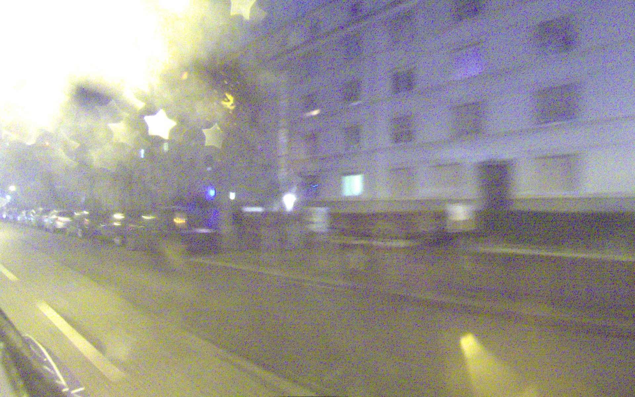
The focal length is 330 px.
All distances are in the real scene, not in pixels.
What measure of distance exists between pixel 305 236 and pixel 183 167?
2668 centimetres

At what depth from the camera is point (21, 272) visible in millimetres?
8251

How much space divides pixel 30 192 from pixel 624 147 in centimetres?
6732

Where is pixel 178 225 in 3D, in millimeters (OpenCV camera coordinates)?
(-4125, 841, 10141)

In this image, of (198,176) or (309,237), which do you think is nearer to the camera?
(309,237)

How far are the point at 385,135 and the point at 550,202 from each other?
9141 millimetres

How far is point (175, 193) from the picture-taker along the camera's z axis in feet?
128

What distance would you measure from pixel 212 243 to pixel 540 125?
49.4 ft

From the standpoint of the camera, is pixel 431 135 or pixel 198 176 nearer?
pixel 431 135

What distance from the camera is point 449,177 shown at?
17778 mm

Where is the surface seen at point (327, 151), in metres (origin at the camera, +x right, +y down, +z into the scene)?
(1.03, -3.20, 23.37)

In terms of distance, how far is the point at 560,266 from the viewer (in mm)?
7765

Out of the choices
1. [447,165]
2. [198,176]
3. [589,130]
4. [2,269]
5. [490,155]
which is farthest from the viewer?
[198,176]

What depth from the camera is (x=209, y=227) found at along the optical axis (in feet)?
34.7

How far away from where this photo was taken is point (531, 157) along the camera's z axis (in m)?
15.2

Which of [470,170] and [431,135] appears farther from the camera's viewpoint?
[431,135]

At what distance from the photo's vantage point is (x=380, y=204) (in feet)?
66.5

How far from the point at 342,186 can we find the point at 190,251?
13.9m

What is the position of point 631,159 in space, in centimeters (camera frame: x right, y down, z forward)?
(1253, -143, 1297)

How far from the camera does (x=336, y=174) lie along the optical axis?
22.7 metres

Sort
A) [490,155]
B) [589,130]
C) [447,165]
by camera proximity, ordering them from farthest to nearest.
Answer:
[447,165], [490,155], [589,130]

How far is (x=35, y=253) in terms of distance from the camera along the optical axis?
12558 millimetres

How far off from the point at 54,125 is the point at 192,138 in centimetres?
2403
